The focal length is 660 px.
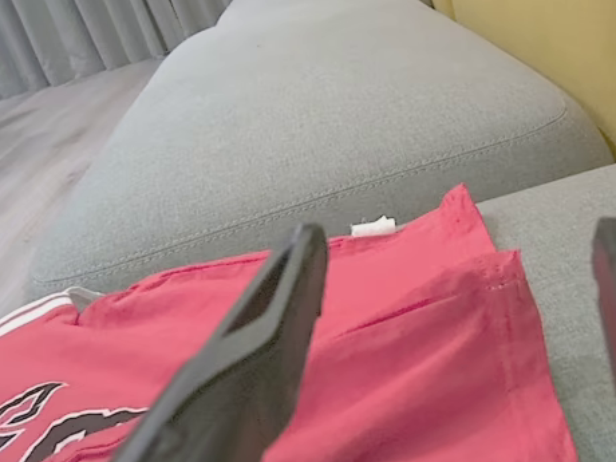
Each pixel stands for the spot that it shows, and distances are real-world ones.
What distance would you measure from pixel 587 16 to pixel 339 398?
50.6cm

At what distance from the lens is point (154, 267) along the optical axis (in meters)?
0.595

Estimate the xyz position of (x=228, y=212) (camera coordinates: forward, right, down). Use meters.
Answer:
(0.600, -0.066, -0.017)

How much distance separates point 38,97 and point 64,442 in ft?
11.558

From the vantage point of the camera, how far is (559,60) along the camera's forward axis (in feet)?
2.314

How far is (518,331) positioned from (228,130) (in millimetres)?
534

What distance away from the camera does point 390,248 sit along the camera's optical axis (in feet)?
1.232

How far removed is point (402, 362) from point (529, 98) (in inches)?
17.96

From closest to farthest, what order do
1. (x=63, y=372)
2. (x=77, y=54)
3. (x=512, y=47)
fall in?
1. (x=63, y=372)
2. (x=512, y=47)
3. (x=77, y=54)

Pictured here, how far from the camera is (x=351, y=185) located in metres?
0.582

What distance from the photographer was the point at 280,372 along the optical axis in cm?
8.8

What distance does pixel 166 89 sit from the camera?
1.027 m

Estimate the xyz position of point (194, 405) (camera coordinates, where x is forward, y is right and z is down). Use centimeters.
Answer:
(8.0, -1.2, 2.0)

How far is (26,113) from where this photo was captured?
3213 millimetres

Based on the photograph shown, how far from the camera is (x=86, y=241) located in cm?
63.1

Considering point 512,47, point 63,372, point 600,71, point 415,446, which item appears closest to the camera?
point 415,446

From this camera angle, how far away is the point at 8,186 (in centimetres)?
221.3

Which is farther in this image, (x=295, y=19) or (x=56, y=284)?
(x=295, y=19)

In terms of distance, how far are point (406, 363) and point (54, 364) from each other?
0.211 m

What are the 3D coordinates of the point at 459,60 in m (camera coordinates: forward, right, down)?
(0.747, 0.175, -0.199)

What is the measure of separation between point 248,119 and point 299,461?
1.797 feet

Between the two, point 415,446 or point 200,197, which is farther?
point 200,197

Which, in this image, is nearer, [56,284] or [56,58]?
[56,284]
